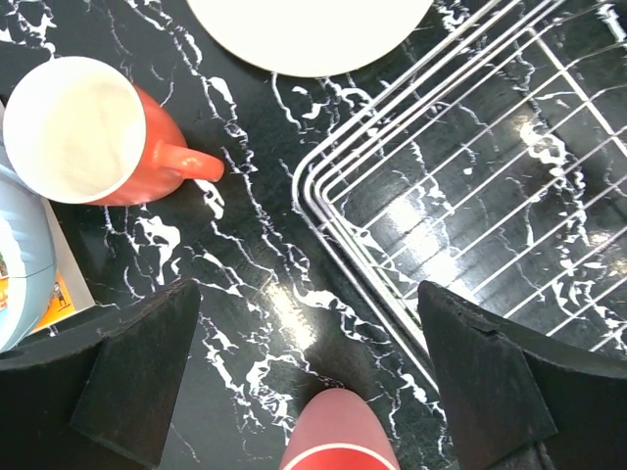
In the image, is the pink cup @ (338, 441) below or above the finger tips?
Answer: below
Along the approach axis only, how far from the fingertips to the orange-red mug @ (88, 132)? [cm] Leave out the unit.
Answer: 14.7
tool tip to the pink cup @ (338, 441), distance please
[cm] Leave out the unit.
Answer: 11.3
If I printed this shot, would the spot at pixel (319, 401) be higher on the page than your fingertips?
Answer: no
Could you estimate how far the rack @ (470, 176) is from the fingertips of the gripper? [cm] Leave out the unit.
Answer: 21.1
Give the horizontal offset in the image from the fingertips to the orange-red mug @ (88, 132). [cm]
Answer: left 15.9
